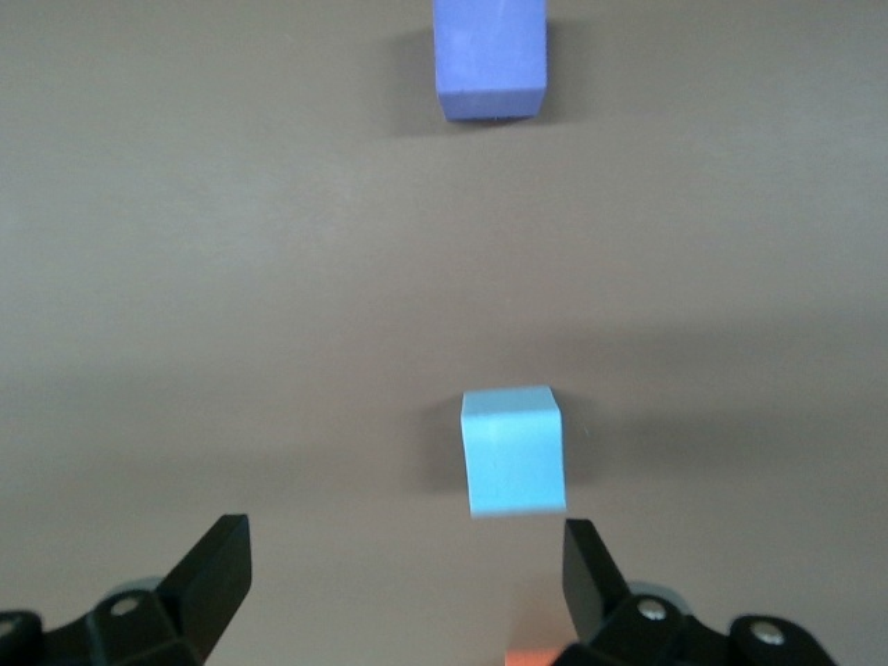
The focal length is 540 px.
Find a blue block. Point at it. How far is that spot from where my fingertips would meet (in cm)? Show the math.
Where the fingertips would meet: pixel (412, 530), depth ≈ 16.4 cm
Blue block: pixel (489, 40), depth ≈ 28.7 cm
Forward = object depth − fingertip depth = 28.7 − 16.4 = 12.3 cm
Right of the fingertips ≈ 3.3 cm
Down from the fingertips ≈ -21.8 cm
Distance = √(forward² + right² + down²) = √(12.3² + 3.3² + (-21.8)²) = 25.2 cm
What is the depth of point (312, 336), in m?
0.378
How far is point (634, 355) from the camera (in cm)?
36.7
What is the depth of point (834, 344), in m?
0.358
